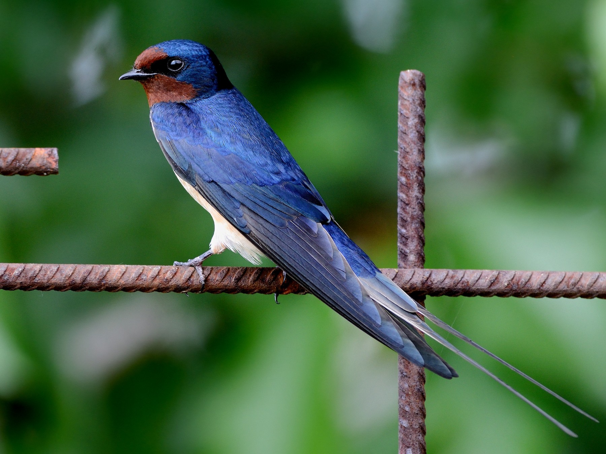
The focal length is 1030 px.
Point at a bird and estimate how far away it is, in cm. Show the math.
Position in the image: (279, 207)
Opposite edges: (134, 65), (574, 435)
Apparent size = √((574 − 134)² + (435 − 65)²) = 575 px
Actual size ≈ 17.5 cm
Depth = focal length × actual size ÷ apparent size = 1030 × 17.5 ÷ 575 = 31.3 cm
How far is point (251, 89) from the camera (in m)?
0.36
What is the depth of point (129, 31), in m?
0.36
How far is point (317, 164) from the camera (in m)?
0.34
